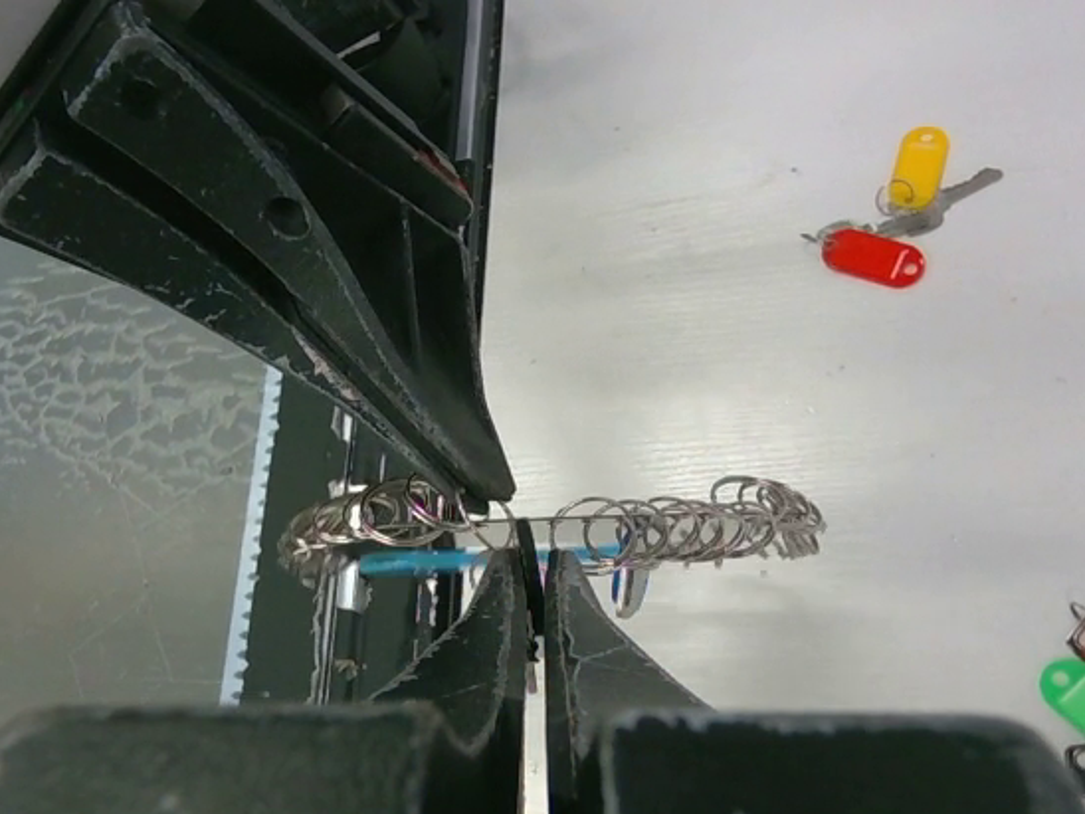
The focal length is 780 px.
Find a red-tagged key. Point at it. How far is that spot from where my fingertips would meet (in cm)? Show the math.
Where the fingertips would meet: pixel (540, 565), depth ≈ 14.9 cm
Red-tagged key: pixel (878, 258), depth ≈ 37.5 cm
Forward = object depth - fingertip depth = 37.5 - 14.9 = 22.6 cm
Right of the fingertips ≈ 16.2 cm
Down from the fingertips ≈ -12.4 cm
Total distance = √(forward² + right² + down²) = √(22.6² + 16.2² + (-12.4)²) = 30.4 cm
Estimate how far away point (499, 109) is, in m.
0.484
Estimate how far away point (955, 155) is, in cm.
38.2
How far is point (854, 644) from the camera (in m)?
0.336
